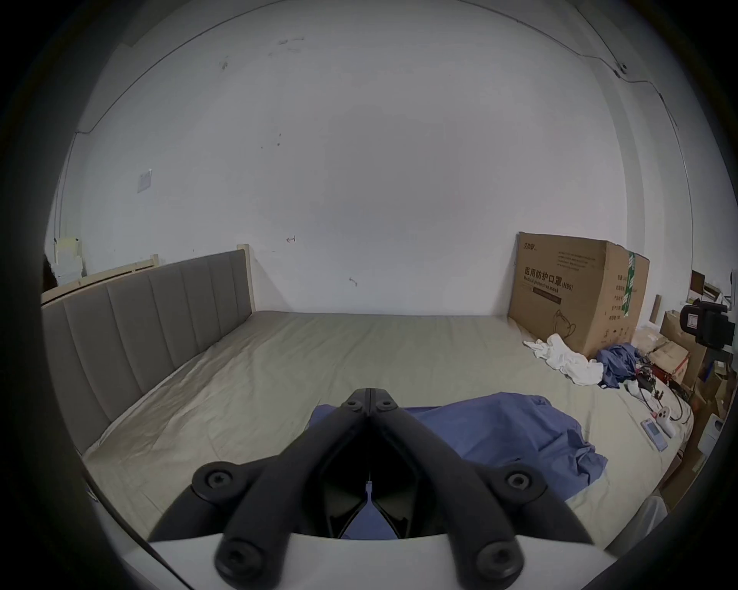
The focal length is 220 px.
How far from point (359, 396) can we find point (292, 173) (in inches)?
46.39

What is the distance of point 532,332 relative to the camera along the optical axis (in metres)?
0.891

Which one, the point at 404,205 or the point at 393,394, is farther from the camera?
the point at 404,205

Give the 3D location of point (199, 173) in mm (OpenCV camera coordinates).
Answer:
(-1070, -773, 948)

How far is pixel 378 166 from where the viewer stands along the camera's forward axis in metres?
0.956

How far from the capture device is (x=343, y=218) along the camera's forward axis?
103.5 cm

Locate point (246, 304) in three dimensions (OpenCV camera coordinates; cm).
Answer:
(-65.6, 4.6, 105.2)

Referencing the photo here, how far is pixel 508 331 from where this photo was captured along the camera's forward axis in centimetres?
91.5

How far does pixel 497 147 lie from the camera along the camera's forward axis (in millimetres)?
882

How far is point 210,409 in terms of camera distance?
1.348ft

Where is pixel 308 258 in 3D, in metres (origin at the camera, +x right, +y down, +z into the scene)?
(-0.317, -0.195, 1.096)

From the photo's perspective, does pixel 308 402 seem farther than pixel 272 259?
No

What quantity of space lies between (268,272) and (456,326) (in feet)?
3.364

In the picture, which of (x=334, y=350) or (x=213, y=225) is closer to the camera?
(x=334, y=350)

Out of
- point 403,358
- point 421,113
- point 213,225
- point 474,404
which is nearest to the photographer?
point 474,404

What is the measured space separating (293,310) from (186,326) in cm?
61.6

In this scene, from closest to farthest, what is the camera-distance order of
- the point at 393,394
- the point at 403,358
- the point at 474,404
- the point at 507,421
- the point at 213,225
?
the point at 507,421 < the point at 474,404 < the point at 393,394 < the point at 403,358 < the point at 213,225

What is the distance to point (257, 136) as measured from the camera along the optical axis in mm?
904

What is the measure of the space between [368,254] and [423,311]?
0.427 metres

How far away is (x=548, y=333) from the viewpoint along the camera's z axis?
77.2 centimetres

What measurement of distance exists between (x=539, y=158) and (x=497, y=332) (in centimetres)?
108.7

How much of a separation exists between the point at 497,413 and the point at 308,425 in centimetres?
44.6

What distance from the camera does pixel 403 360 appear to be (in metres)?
0.707
